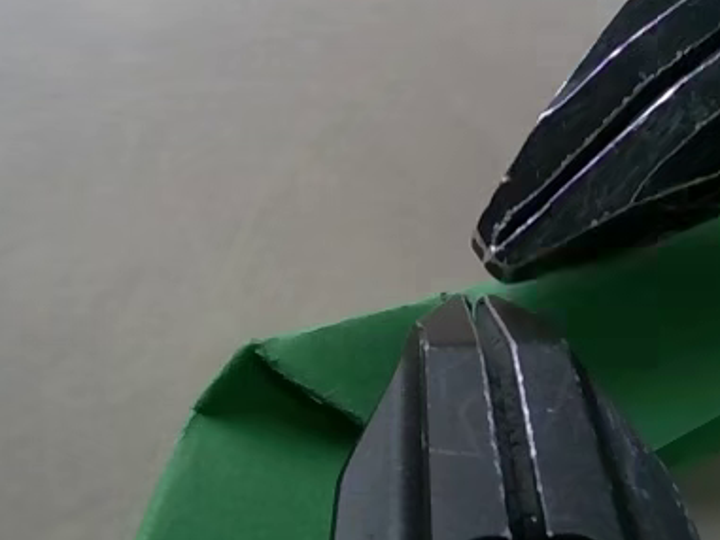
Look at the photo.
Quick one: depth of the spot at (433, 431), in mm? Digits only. 66
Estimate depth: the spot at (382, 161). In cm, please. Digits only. 14.1
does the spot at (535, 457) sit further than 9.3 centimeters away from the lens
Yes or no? no
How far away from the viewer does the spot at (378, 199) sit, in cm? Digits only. 13.4
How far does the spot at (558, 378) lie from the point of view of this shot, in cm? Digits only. 7.1
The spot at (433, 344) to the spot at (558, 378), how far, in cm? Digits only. 1.3
